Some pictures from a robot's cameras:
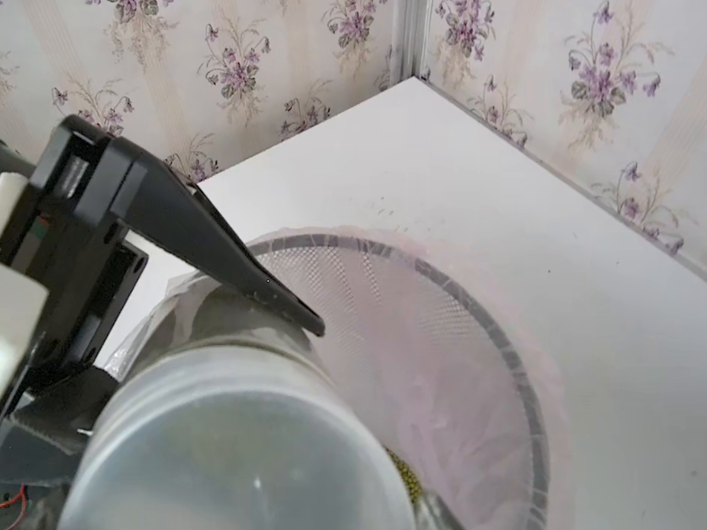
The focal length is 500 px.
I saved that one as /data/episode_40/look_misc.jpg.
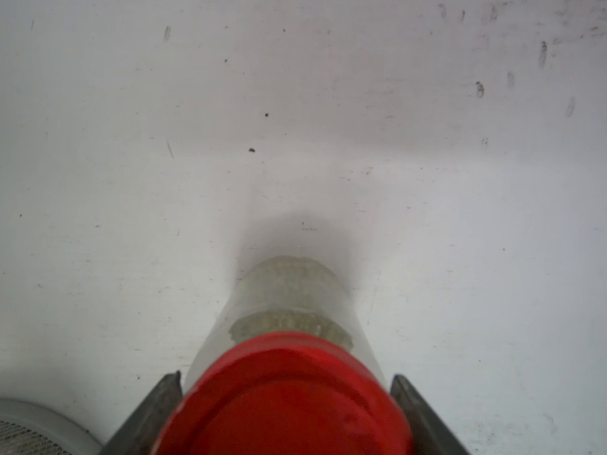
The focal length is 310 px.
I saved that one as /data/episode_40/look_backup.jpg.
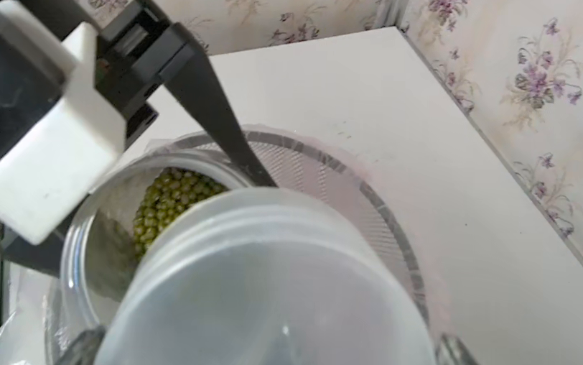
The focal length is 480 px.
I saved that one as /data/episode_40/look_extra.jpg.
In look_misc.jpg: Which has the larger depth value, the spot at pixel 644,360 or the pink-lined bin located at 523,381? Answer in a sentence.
Of the spot at pixel 644,360 and the pink-lined bin located at 523,381, the camera is farther from the spot at pixel 644,360.
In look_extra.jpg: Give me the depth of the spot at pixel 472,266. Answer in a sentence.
The spot at pixel 472,266 sits 0.674 meters from the camera.
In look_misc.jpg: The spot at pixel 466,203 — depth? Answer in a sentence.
The distance between the camera and the spot at pixel 466,203 comes out to 0.742 meters.
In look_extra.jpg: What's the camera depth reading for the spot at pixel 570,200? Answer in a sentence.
The range from the camera to the spot at pixel 570,200 is 0.736 meters.
